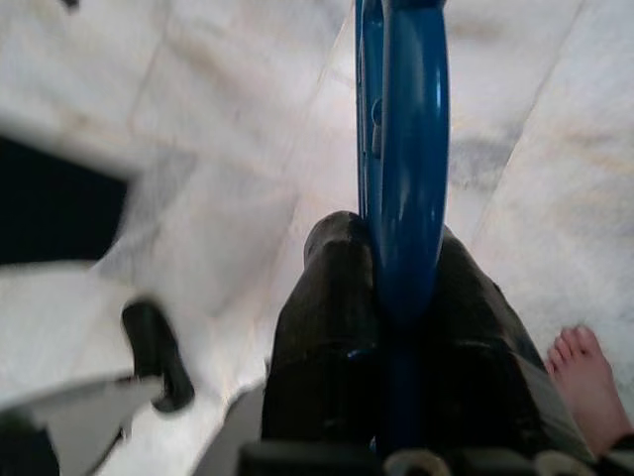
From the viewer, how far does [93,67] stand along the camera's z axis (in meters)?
0.689

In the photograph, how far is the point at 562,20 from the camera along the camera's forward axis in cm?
65.1

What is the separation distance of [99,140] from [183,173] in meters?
0.159

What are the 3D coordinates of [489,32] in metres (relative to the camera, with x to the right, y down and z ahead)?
(0.284, -0.327, 0.654)

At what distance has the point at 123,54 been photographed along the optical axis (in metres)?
0.686

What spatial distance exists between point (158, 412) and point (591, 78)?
872 mm

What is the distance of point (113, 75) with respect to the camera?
0.684 m

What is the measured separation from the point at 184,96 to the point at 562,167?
628 mm

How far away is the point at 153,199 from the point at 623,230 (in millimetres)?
763

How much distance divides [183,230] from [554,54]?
26.33 inches

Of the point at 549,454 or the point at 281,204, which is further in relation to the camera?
the point at 281,204

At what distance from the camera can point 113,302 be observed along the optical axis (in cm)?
65.7

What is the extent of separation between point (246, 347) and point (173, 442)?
19.5 cm

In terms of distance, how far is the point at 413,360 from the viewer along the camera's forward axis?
0.208 ft

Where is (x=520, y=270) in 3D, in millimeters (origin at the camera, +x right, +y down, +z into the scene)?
(328, 61, 642)

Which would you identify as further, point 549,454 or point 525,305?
point 525,305

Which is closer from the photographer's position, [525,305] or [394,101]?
[394,101]

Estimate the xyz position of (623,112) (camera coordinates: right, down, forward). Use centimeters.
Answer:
(49.1, -19.1, 63.9)

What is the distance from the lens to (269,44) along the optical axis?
0.667 m

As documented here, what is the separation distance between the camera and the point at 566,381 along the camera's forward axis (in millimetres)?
620

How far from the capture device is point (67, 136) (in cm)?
68.2
